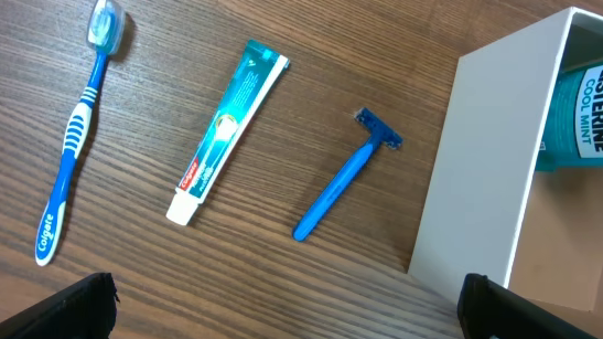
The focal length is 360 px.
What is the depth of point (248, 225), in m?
0.270
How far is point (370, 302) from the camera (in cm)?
28.5
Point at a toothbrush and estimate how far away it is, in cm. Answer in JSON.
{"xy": [106, 24], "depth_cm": 23.5}
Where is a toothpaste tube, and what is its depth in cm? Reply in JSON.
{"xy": [262, 63], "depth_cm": 26.2}
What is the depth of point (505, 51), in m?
0.238
